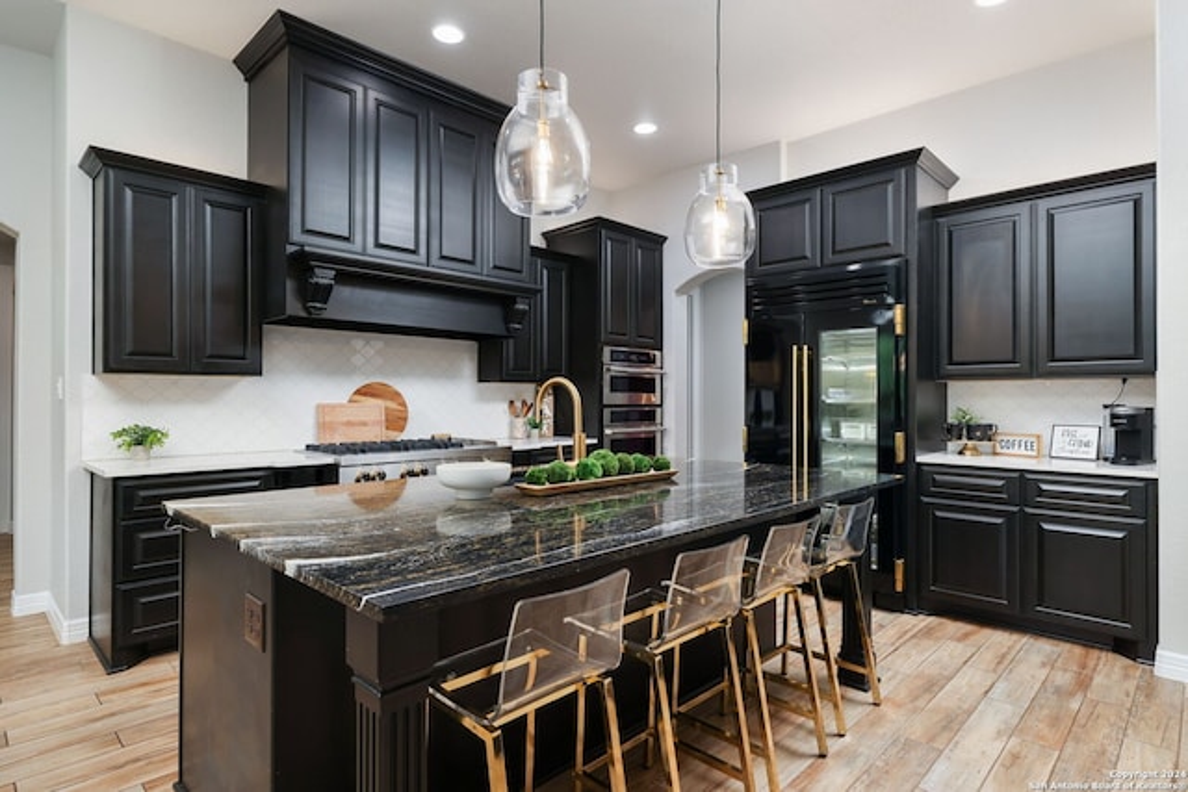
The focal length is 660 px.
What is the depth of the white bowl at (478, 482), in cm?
213.5
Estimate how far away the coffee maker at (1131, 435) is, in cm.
345.3
